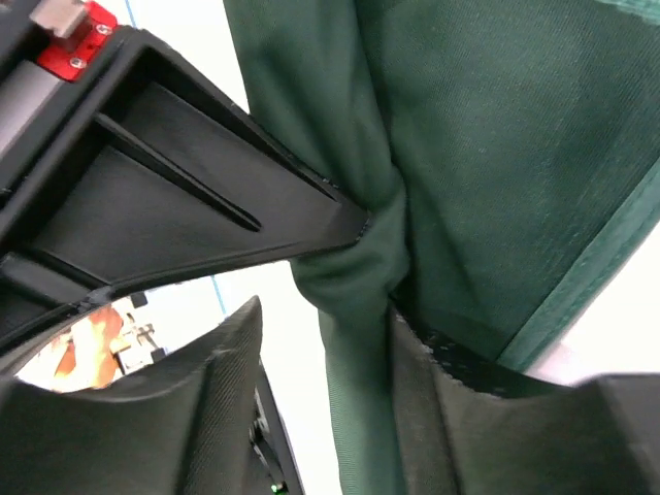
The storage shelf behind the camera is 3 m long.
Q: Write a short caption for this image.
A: Robot grippers handling green fabric
Q: Would the napkin at x=495, y=155 be more than 4 centimetres from the camera in this shot?
A: Yes
Q: 20 centimetres — is the point at x=531, y=151 closer than that to the camera?
A: Yes
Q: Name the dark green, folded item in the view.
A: A piece of cloth
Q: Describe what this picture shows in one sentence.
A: A black robotic gripper is close to a bunched-up piece of dark green cloth over a white surface, with another black mechanical arm partly visible in the background.
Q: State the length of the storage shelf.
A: The storage shelf is 3 m long.
